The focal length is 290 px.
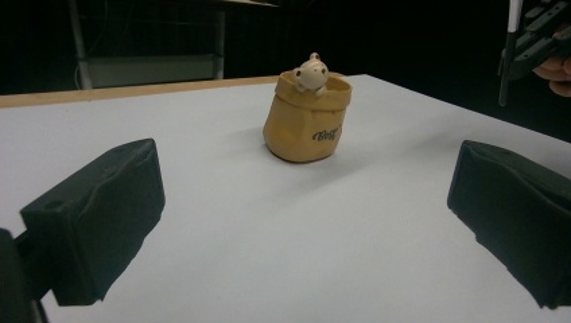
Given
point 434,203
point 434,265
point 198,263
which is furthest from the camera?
point 434,203

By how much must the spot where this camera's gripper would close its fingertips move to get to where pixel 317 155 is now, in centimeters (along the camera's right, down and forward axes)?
(2.8, -0.2, 19.6)

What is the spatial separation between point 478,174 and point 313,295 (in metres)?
0.127

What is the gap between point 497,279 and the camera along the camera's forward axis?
0.672 feet

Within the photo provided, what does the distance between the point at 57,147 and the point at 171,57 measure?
1658 mm

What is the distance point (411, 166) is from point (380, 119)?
0.485ft

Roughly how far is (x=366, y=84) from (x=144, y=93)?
456 millimetres

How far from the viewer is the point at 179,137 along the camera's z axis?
0.316m

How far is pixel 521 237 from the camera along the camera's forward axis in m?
0.067

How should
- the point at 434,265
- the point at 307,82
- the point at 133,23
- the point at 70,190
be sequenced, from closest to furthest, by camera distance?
the point at 70,190 < the point at 434,265 < the point at 307,82 < the point at 133,23

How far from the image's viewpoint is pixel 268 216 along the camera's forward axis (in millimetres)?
228

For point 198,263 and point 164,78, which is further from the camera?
point 164,78

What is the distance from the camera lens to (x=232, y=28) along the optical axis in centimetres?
219.7

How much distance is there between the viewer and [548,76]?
1.152 feet

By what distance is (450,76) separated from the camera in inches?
37.49

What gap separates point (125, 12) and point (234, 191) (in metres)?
1.813

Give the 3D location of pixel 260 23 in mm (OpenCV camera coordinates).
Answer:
(-198, -1096, 2308)

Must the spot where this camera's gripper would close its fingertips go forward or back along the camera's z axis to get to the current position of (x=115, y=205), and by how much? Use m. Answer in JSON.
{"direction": "back", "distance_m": 0.045}

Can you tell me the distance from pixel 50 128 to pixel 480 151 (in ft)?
1.186

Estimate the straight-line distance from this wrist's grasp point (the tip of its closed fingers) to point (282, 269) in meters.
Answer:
0.107

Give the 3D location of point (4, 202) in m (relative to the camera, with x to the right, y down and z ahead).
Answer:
(-0.192, 0.028, 0.199)

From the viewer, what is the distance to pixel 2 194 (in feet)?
0.673

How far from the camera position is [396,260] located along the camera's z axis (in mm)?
207

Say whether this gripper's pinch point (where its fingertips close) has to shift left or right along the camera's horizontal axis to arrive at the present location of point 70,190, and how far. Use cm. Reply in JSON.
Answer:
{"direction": "left", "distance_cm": 4.6}

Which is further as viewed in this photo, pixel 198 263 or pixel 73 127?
pixel 73 127

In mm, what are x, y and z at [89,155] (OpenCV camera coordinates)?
(-178, -6, 263)

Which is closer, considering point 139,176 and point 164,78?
point 139,176
